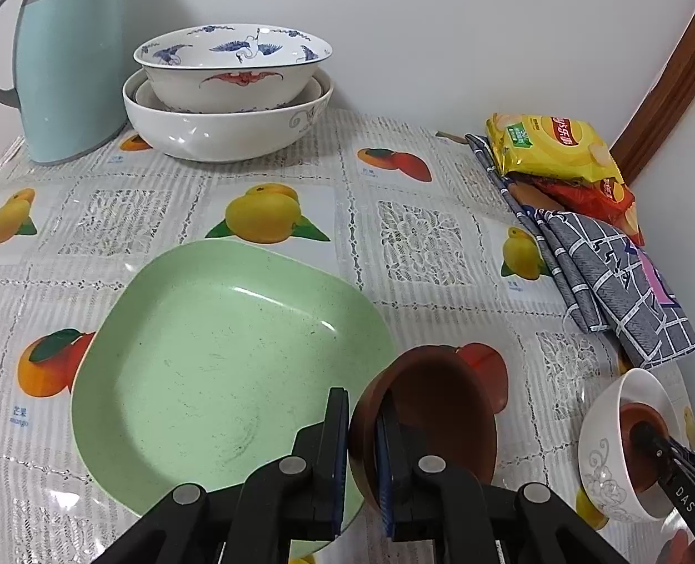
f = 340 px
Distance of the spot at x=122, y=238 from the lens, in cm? 20.6
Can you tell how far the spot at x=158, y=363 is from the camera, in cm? 15.5
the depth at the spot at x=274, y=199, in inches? 9.9
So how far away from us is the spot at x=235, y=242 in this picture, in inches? 7.0
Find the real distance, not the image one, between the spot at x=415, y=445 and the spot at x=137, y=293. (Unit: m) 0.149
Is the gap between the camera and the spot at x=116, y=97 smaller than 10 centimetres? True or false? false
